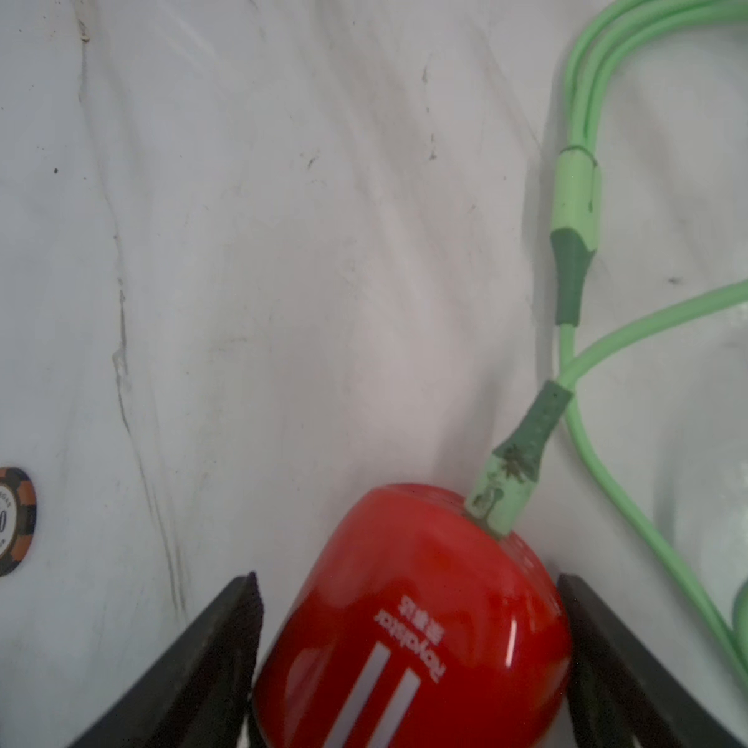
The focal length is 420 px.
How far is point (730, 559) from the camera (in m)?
0.089
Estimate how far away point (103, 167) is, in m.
0.187
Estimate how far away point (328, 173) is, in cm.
14.3
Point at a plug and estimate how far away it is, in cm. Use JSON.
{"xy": [512, 474], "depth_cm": 8.3}
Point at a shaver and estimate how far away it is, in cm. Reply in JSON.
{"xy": [418, 635], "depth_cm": 7.3}
